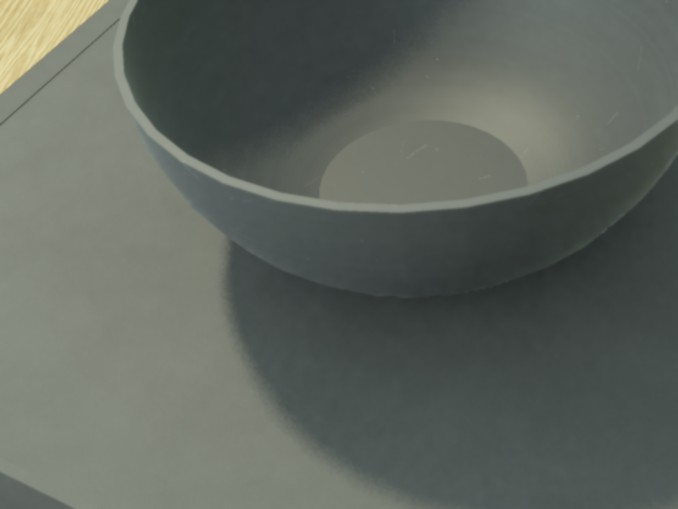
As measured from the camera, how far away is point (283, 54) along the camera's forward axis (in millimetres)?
414

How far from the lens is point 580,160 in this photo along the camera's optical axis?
37.9 centimetres

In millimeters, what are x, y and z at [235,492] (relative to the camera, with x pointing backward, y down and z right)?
(-310, 72, -31)

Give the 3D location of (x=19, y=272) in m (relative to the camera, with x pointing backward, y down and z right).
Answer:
(-0.386, 0.007, -0.120)

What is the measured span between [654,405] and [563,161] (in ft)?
0.352

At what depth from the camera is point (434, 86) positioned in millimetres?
424

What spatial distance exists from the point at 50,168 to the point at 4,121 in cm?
4.4

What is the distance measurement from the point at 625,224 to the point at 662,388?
73 millimetres

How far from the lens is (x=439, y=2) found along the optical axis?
0.422 meters

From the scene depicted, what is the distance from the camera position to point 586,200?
0.277 m

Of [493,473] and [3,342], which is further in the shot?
[3,342]

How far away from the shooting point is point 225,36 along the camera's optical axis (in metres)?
0.398

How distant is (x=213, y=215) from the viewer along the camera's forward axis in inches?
12.00

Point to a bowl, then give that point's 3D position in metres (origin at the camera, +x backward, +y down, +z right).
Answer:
[405,128], at (-0.415, -0.051, 0.027)

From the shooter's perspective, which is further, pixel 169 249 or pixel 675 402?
pixel 169 249

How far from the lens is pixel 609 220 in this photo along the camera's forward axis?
299 millimetres

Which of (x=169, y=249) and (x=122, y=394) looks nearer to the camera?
(x=122, y=394)

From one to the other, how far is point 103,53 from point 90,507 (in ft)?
0.804
